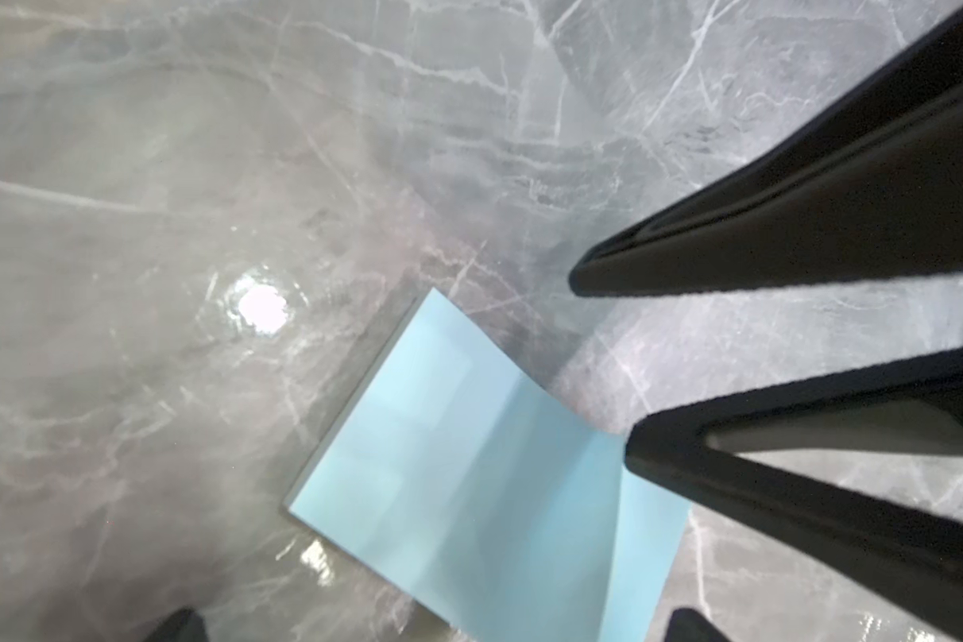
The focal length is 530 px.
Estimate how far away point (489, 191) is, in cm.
13.7
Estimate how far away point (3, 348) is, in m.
0.092
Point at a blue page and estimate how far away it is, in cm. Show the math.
Location: (467, 489)
Edges: (442, 617), (580, 418)
Size in pixels = sqrt((580 - 442)^2 + (617 - 418)^2) = 242 px
Actual size ≈ 5.2 cm
Distance from the camera = focal length * actual size / size in pixels = 530 * 5.2 / 242 = 11.4 cm
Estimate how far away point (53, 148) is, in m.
0.098
